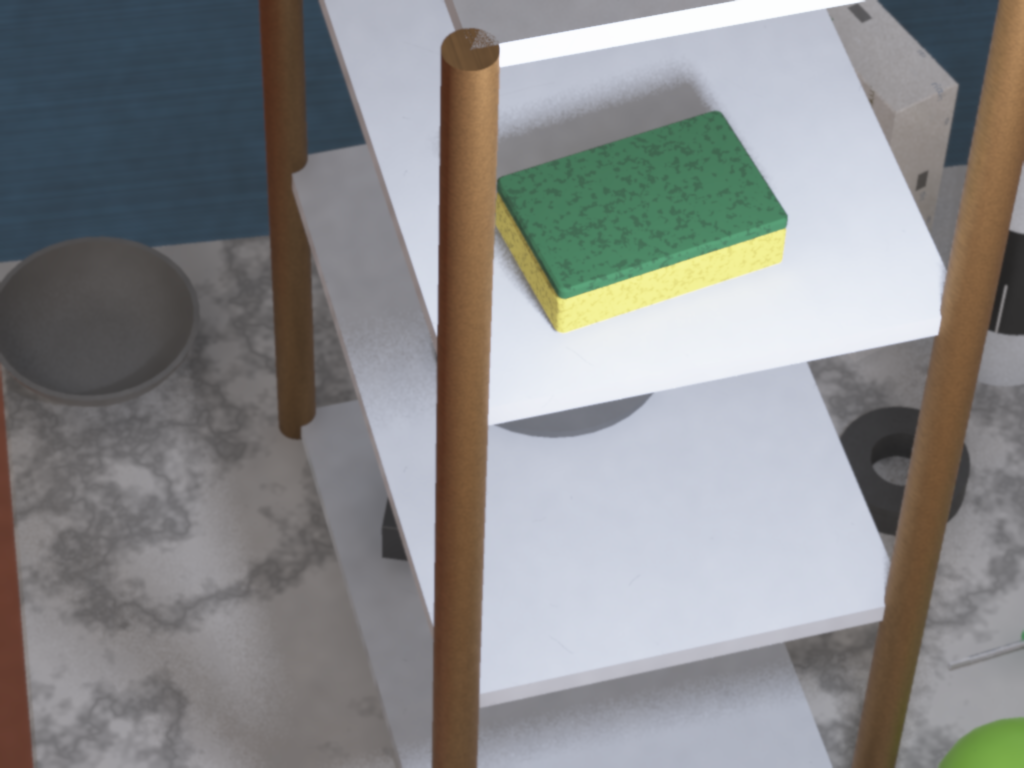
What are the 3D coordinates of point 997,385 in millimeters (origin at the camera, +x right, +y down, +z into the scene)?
(242, 1, 1704)

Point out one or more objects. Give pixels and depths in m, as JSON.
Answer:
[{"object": "sponge", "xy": [640, 221], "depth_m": 1.230}]

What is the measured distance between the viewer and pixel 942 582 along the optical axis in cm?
162.9

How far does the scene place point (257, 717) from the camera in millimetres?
1572

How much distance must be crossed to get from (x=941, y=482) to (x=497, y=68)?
0.326 metres

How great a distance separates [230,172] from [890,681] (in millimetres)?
819

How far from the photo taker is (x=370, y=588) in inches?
63.24

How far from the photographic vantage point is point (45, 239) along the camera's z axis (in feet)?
7.026

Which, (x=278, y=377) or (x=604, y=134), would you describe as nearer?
(x=604, y=134)

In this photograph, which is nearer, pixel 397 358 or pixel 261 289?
pixel 397 358

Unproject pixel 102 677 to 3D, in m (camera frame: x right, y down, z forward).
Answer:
(-0.190, 0.136, 1.584)

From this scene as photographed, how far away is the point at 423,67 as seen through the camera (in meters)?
1.310

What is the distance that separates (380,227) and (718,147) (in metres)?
0.283

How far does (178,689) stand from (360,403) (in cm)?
20.7

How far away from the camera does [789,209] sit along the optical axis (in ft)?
4.166

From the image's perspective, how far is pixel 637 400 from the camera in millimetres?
1441

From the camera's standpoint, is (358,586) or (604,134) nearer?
(604,134)

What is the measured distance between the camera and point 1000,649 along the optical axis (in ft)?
5.229
